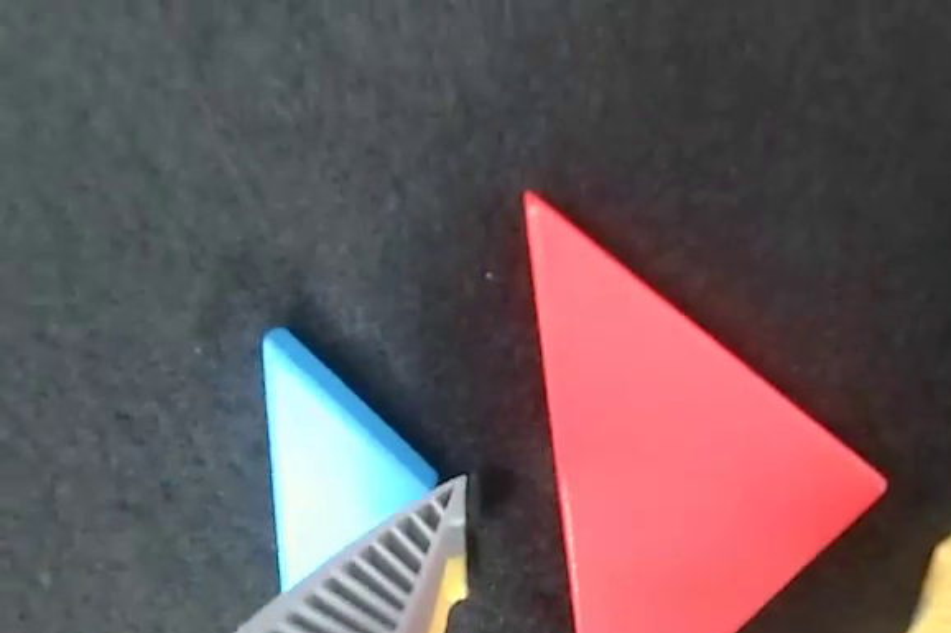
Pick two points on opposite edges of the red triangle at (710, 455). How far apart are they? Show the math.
Actual size ≈ 4.3 cm
Edges: (555, 475), (840, 440)
Size in pixels = √((840 - 555)² + (475 - 440)²) = 287 px
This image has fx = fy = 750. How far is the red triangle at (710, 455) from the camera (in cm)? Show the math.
Distance from the camera = focal length · actual size / size in pixels = 750 · 4.3 / 287 = 11.2 cm
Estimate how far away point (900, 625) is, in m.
0.13
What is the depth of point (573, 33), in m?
0.10
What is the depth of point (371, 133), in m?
0.10
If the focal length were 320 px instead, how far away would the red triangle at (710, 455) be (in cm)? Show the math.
Distance from the camera = focal length · actual size / size in pixels = 320 · 4.3 / 287 = 4.8 cm
